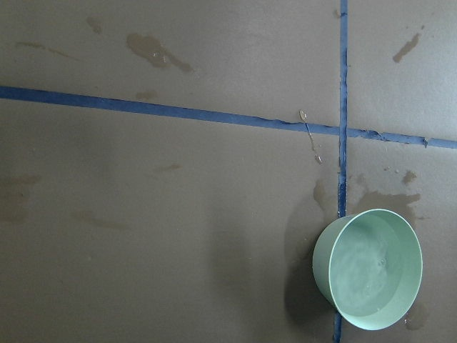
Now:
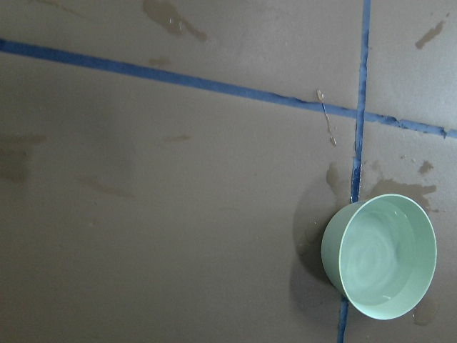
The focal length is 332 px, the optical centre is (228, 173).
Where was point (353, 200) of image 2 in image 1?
[340, 214]
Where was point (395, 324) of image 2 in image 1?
[388, 332]
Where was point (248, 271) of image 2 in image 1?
[243, 291]
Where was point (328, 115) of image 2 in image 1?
[311, 134]
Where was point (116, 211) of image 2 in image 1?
[111, 243]
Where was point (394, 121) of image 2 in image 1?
[376, 134]
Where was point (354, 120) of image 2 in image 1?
[337, 137]
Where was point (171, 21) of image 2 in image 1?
[155, 54]
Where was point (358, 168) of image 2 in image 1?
[343, 183]
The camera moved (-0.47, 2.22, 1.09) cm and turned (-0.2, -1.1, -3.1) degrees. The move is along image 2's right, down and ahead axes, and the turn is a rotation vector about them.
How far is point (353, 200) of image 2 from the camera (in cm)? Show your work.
Same point in image 1: (340, 214)
Lens distortion: small
Corrected for the turn = (340, 214) rotated by (0.2, 1.1, 3.1) degrees = (345, 219)
Parallax in y = 219 − 200 = 19 px
Pixels from centre = 219 − 173 = 46 px
Depth = (focal length × move down − pixels from centre × move ahead) ÷ parallax = (332 × 2.22 − 46 × 1.09) ÷ 19 = (737.04 − 50.14) ÷ 19 = 686.9 ÷ 19 = 36.2 cm
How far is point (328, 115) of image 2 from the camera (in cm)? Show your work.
Same point in image 1: (311, 134)
Lens distortion: small
Corrected for the turn = (311, 134) rotated by (0.2, 1.1, 3.1) degrees = (320, 137)
Parallax in y = 137 − 115 = 22 px
Pixels from centre = 137 − 173 = -36 px
Depth = (focal length × move down − pixels from centre × move ahead) ÷ parallax = (332 × 2.22 − (-36) × 1.09) ÷ 22 = (737.04 − (-39.24)) ÷ 22 = 776.28 ÷ 22 = 35.3 cm
